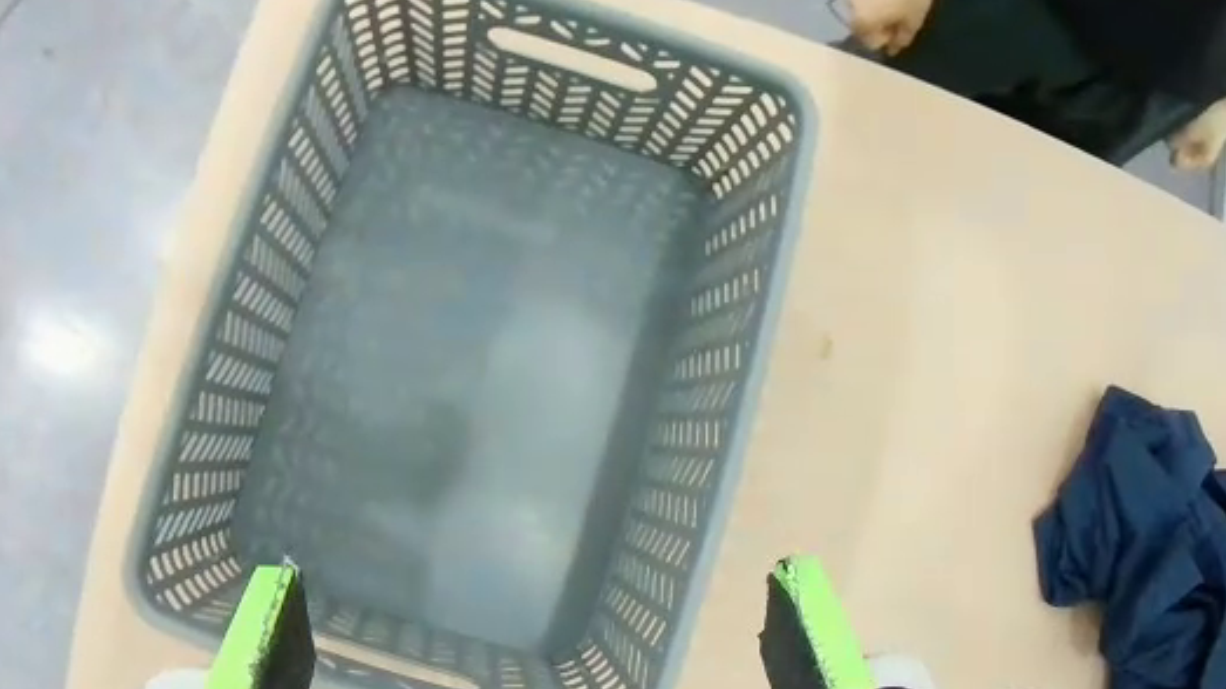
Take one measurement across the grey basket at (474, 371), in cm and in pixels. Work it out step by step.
True size: about 22.4 cm
Opposite edges: (225, 270), (744, 439)
Size in the image = sqrt((744 - 225)^2 + (439 - 270)^2) = 546 px
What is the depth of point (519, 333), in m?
0.456
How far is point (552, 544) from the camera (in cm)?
44.2
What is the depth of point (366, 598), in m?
0.429
